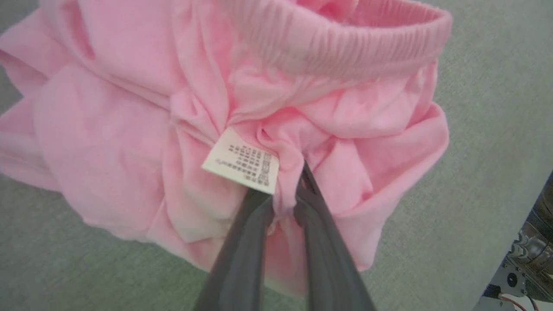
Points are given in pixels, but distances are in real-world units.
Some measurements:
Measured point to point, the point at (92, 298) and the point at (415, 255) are 16.8 cm apart.
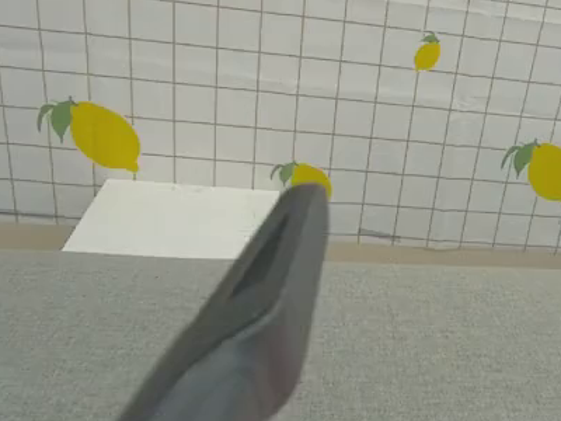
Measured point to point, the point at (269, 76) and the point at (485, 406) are 60.9 cm apart.
